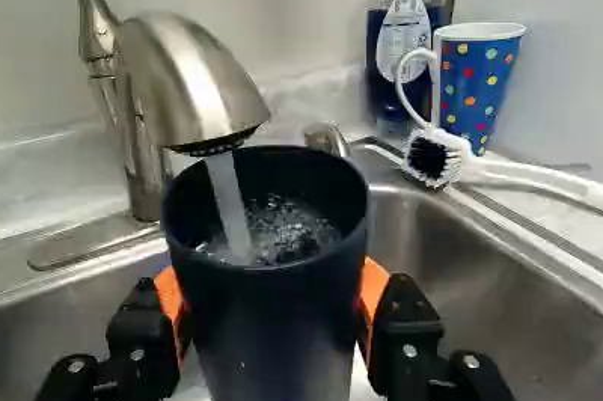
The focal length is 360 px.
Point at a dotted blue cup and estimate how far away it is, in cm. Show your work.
Location: (475, 52)
Endpoints: (440, 71), (505, 91)
Size in the image = sqrt((505 - 440)^2 + (91 - 71)^2) = 68 px
Physical size: about 7.2 cm
Depth = focal length * physical size / size in the image = 360 * 7.2 / 68 = 38.1 cm
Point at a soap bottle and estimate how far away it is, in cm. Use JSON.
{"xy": [404, 15], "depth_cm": 42.5}
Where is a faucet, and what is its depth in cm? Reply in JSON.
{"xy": [171, 86], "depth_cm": 14.5}
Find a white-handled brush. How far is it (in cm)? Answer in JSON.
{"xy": [439, 157], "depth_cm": 37.6}
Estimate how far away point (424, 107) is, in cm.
45.1
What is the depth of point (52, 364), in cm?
35.1
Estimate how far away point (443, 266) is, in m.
0.387
